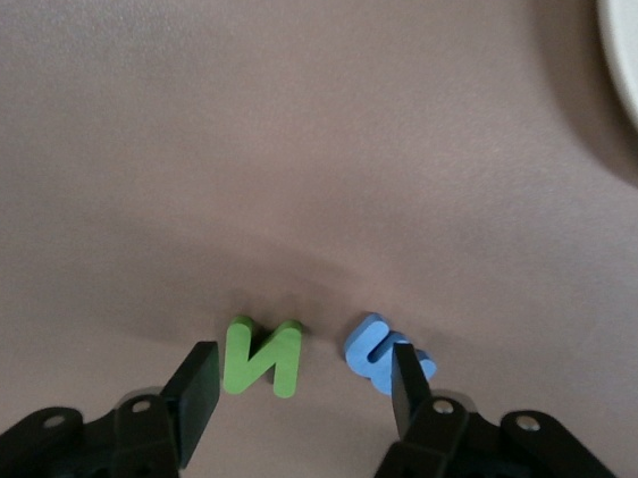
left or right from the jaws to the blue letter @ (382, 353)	right
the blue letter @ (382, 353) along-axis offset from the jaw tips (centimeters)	1.8
